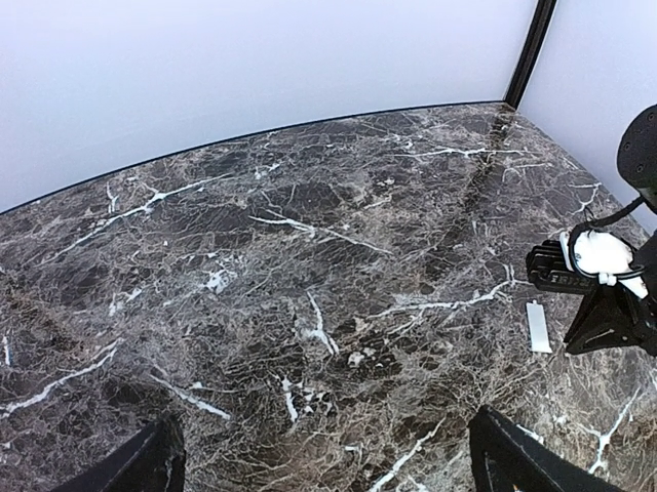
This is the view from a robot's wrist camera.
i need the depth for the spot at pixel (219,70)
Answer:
45.1 centimeters
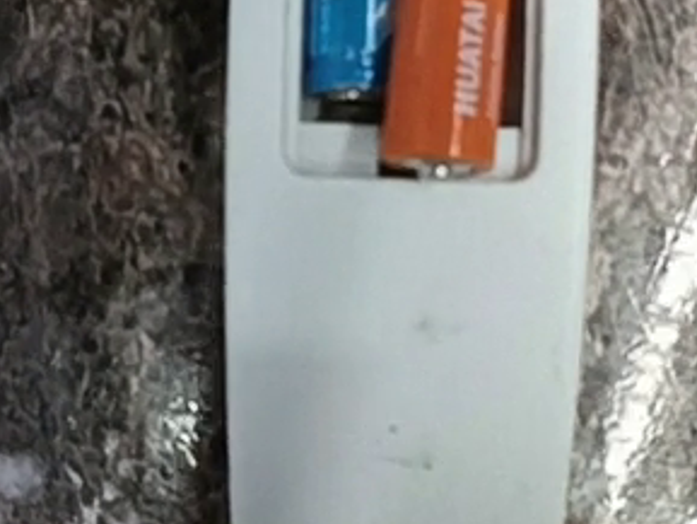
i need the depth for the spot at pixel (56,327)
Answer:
10.3 centimeters
